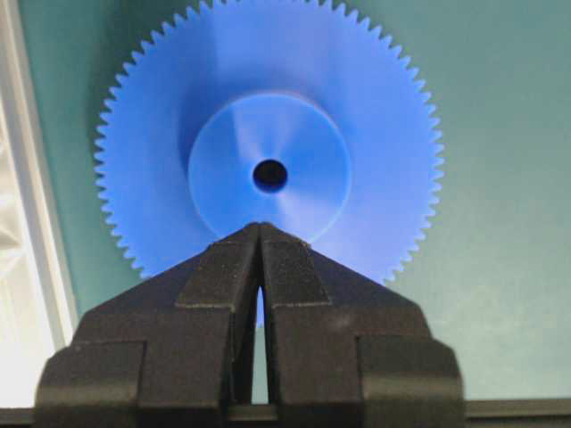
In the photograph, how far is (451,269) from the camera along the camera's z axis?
0.239 metres

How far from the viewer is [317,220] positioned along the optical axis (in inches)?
8.22

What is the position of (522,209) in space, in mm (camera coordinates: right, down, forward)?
(102, 0, 234)

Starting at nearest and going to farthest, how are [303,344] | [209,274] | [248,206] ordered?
[303,344] → [209,274] → [248,206]

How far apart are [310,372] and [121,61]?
6.55 inches

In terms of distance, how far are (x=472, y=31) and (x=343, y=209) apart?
3.32 inches

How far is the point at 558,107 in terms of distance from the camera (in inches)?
8.84

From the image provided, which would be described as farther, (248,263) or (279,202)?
(279,202)

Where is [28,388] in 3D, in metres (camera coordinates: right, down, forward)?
(-0.098, 0.071, 0.224)

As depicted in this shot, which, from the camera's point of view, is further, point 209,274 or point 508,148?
point 508,148

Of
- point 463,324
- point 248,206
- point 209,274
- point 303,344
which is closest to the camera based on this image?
point 303,344

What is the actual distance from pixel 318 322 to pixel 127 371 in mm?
31

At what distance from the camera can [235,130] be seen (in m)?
0.201

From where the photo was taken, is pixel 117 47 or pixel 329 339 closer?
pixel 329 339

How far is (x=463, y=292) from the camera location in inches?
9.52

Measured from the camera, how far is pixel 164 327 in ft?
0.303

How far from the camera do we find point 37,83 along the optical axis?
0.218m

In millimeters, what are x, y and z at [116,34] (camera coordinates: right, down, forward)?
(-60, -67, 215)

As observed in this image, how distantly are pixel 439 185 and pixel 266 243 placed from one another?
0.106 metres

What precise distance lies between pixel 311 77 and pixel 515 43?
0.082 m

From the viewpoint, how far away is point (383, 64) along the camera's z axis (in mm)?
208

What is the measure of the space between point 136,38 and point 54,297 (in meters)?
0.105

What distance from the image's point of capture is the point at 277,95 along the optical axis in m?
0.200
